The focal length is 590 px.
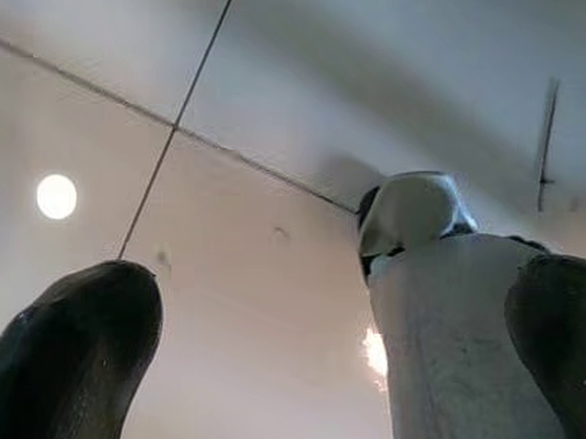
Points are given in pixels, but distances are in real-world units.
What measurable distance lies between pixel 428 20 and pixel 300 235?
9.93 inches

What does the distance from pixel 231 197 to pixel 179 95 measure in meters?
0.12

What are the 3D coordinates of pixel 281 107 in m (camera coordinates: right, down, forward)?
(-0.012, -0.113, 0.604)

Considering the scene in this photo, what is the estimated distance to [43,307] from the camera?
0.08m

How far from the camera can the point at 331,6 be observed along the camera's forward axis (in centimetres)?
60.7

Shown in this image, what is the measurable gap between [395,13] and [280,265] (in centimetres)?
28.2

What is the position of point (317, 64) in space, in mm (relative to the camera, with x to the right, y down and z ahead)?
(25, -156, 603)

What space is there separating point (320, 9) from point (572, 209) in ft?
1.08

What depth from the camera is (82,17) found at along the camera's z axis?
0.61 meters

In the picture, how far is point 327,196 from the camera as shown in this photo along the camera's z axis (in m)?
0.61

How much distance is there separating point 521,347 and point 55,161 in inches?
23.35

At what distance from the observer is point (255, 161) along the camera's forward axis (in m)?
0.61

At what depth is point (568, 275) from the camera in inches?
3.45

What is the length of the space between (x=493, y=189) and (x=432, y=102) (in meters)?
0.11

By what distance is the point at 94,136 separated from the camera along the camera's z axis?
24.04 inches

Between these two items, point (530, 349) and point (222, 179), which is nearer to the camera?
point (530, 349)

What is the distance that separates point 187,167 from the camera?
61.1 centimetres

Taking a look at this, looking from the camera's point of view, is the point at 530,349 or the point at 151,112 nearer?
the point at 530,349

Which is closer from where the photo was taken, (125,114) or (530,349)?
(530,349)

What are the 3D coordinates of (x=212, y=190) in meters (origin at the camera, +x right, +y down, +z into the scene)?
(-0.084, -0.029, 0.612)

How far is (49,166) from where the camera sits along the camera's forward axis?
0.61 metres
